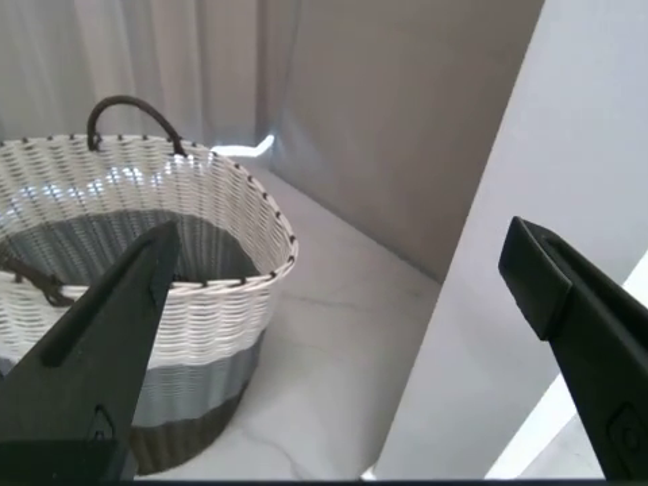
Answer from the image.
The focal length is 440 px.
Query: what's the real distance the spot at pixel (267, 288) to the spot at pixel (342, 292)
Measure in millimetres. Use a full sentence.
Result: Taking depth into account, the spot at pixel (267, 288) and the spot at pixel (342, 292) are 637 mm apart.
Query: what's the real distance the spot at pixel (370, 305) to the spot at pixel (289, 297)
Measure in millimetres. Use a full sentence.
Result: Taking depth into account, the spot at pixel (370, 305) and the spot at pixel (289, 297) are 200 mm apart.
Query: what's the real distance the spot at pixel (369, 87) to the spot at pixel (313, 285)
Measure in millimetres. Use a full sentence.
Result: Taking depth into account, the spot at pixel (369, 87) and the spot at pixel (313, 285) are 543 mm apart.
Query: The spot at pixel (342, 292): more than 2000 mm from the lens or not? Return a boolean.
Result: False
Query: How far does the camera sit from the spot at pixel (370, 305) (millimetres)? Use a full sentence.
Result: The range from the camera to the spot at pixel (370, 305) is 1093 mm.
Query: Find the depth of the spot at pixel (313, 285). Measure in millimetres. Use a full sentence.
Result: The camera sees the spot at pixel (313, 285) at a depth of 1122 mm.
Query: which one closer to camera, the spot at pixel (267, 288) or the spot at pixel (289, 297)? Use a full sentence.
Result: Between the spot at pixel (267, 288) and the spot at pixel (289, 297), the one closer to the camera is the spot at pixel (267, 288).
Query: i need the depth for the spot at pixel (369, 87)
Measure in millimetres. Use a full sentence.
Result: The z-distance from the camera to the spot at pixel (369, 87) is 1170 mm.
